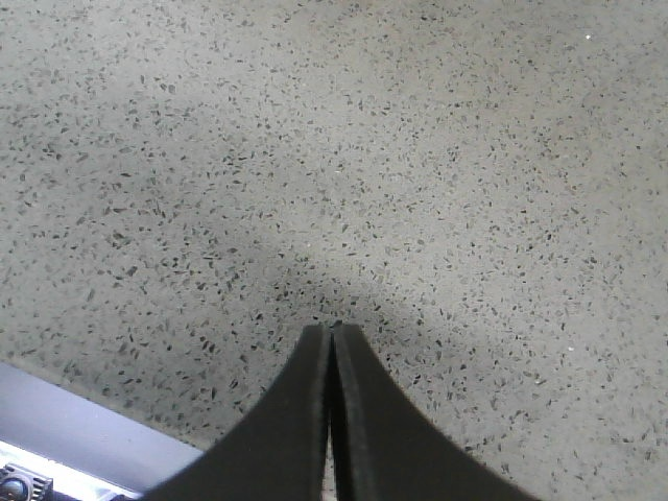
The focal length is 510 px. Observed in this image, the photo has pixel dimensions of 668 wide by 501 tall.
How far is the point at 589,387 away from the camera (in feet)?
0.675

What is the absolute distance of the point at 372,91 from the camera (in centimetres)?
24.1

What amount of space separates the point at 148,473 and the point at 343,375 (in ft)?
0.356

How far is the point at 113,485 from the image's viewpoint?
0.528 ft

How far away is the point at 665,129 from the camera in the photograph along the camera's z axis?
0.275m

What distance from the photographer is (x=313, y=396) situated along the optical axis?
8.3cm

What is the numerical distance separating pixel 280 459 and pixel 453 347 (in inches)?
5.76

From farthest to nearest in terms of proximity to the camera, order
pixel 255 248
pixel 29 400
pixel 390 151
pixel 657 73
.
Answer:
pixel 657 73 → pixel 390 151 → pixel 255 248 → pixel 29 400

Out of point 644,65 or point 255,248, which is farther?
point 644,65

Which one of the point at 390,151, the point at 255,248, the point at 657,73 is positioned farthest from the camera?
the point at 657,73

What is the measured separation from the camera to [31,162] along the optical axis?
7.56 inches

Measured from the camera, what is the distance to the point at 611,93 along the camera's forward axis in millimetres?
276

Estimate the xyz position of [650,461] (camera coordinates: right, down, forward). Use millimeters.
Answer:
(124, 86, 200)

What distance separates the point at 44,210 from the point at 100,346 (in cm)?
5.4

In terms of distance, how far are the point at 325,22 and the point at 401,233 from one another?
114 mm

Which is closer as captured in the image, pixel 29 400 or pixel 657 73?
pixel 29 400

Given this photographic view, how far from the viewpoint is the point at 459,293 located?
210 millimetres

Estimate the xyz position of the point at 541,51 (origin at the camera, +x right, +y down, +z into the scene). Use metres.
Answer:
(0.112, -0.100, 0.276)

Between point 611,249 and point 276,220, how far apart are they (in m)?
0.153

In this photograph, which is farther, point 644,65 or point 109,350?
point 644,65

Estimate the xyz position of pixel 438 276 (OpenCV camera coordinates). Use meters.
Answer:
(0.044, 0.015, 0.211)

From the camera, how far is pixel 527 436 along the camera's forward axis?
192 mm

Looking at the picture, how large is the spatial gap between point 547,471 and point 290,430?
156mm
